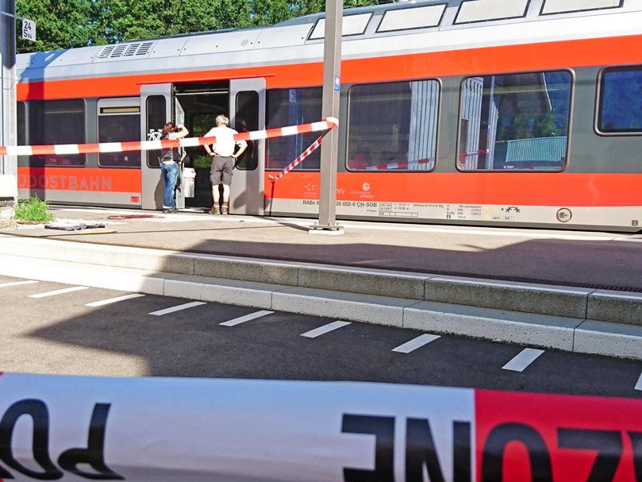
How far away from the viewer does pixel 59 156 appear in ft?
45.8

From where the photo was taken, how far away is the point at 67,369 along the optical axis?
3.98 m

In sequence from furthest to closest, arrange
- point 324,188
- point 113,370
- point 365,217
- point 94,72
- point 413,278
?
point 94,72, point 365,217, point 324,188, point 413,278, point 113,370

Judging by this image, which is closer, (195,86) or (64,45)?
(195,86)

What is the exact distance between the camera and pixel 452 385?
3.83m

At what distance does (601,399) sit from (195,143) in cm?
868

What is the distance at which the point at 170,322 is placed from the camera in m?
5.21

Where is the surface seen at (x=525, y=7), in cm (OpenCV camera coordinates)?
(280, -320, 979)

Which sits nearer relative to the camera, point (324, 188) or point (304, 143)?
point (324, 188)

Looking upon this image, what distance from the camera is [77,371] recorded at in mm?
3952

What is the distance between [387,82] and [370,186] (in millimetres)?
1570

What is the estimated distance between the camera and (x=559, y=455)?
1.11 meters

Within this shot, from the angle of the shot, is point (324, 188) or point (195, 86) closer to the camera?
point (324, 188)

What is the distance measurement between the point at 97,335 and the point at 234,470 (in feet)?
12.7

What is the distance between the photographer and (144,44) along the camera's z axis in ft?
43.4

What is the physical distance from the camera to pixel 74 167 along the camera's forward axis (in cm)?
1371

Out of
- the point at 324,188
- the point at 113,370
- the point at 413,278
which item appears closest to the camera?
the point at 113,370

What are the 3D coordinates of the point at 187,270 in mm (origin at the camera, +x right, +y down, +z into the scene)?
(-1278, 282, 6580)

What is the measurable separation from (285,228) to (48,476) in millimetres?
8631

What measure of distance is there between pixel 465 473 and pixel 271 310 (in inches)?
183

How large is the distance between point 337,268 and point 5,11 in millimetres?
7382

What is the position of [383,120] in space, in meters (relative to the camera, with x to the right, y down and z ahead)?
(0.95, -1.84, 10.73)

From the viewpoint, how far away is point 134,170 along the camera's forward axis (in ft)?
42.8
